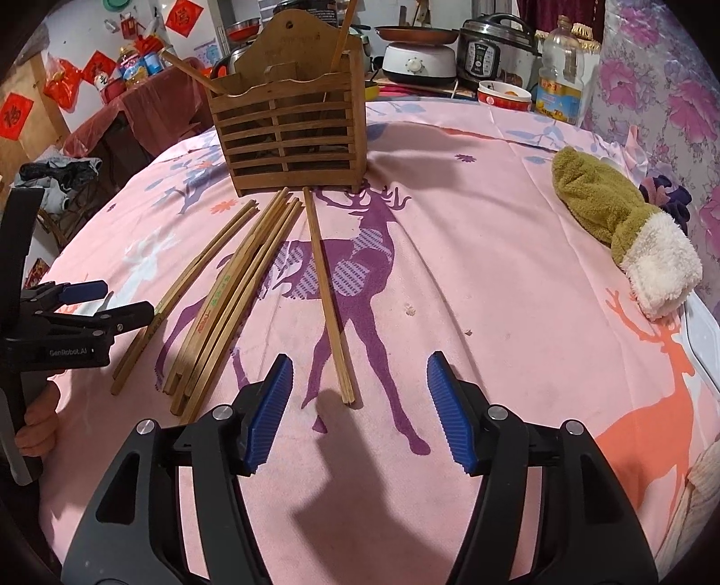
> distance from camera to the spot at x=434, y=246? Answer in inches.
7.6
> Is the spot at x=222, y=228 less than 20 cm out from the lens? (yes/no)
no
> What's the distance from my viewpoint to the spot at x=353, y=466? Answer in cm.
11.0
